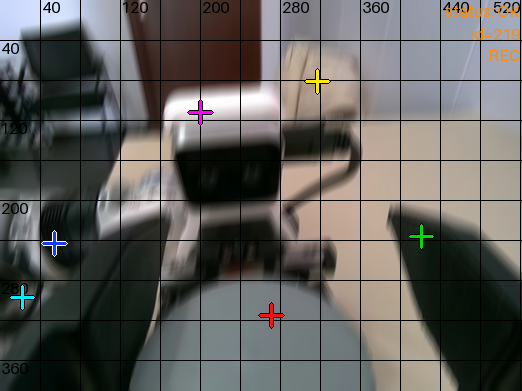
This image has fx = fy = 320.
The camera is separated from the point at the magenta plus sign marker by 11.8 centimetres.
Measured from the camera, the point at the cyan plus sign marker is 24.7 centimetres away.
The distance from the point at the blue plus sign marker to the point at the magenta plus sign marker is 16.0 centimetres.
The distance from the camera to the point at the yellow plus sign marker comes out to 116.4 centimetres.
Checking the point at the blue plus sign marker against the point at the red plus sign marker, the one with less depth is the point at the red plus sign marker.
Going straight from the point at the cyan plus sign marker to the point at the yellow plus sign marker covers 111.0 centimetres.
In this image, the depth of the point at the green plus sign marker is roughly 8.4 centimetres.
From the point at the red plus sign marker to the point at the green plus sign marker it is 4.4 centimetres.
